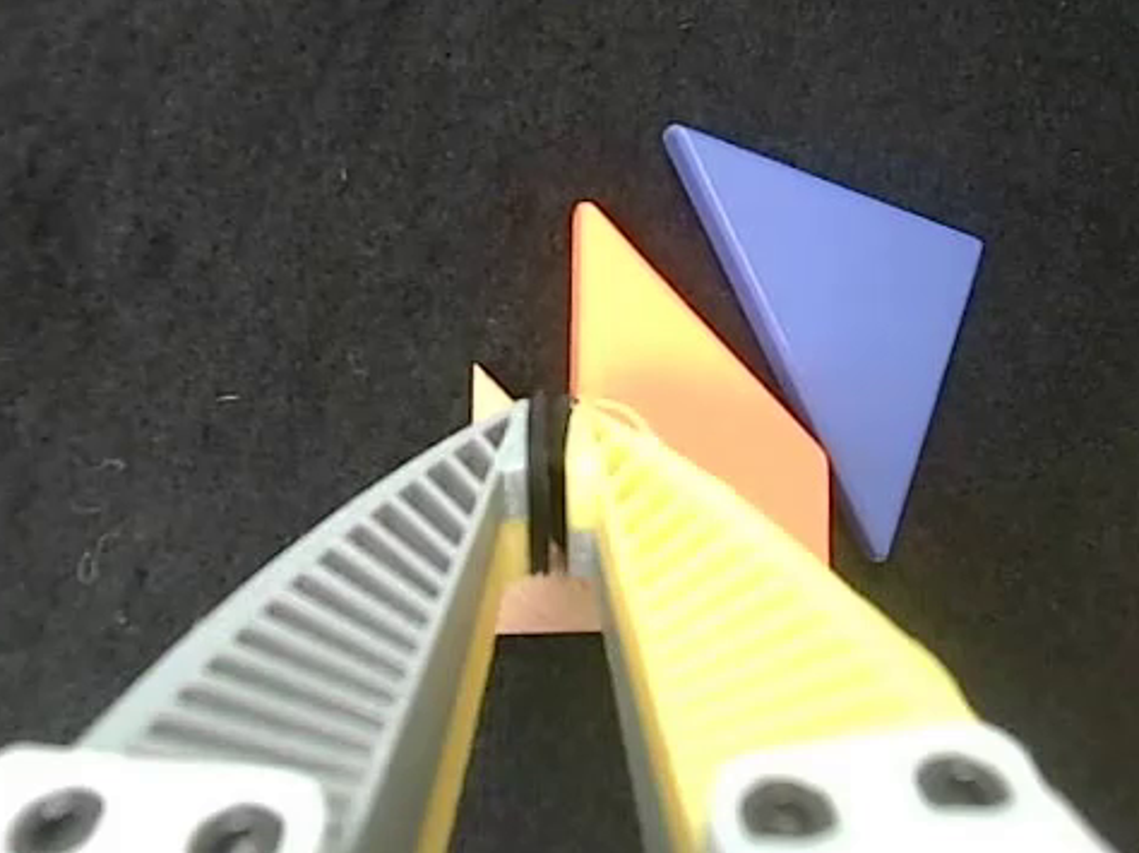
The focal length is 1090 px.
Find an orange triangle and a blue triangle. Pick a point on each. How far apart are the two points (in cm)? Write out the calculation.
Orange triangle: at (681, 404), depth ≈ 14.7 cm
Blue triangle: at (839, 311), depth ≈ 15.1 cm
Gap in the image plane ≈ 2.5 cm
Depth gap = 15.1 − 14.7 = 0.4 cm
Straight-line distance = √(gap in the image plane² + depth gap²) = √(2.5² + 0.4²) = 2.5 cm
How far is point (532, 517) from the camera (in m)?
0.12
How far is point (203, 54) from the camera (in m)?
0.15
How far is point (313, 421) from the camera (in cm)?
14.8
